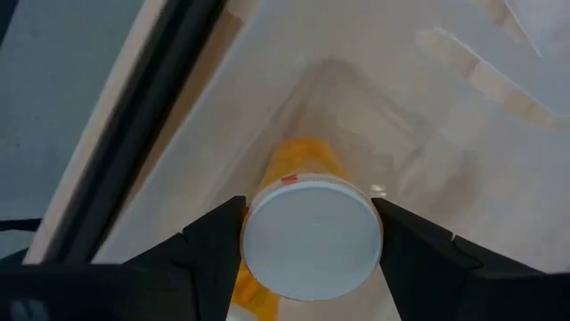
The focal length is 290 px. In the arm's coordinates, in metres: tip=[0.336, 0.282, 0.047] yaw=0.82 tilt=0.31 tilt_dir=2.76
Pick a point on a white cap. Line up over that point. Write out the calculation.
White cap: pixel (311, 236)
Going straight down, the gripper lands at: (313, 213)
Gap right in the image ~ -0.001 m
Gap up in the image ~ -0.004 m
Image right, in the arm's axes = (cos(yaw), sin(yaw)) = (cos(0.82), sin(0.82)) = (0.682, 0.731)
Image up, in the arm's axes = (-sin(yaw), cos(yaw)) = (-0.731, 0.682)
Move = gap right * image right + gap up * image up = -0.001 * (0.682, 0.731) + (-0.004) * (-0.731, 0.682) = (0.002, -0.003) m
New position = tip + move = (0.336, 0.282) + (0.002, -0.003) = (0.338, 0.279) m
Length of the move = sqrt(0.002**2 + (-0.003)**2) = 0.004 m
Lined up before moving (within 0.02 m)? 0.004 < 0.02, so yes
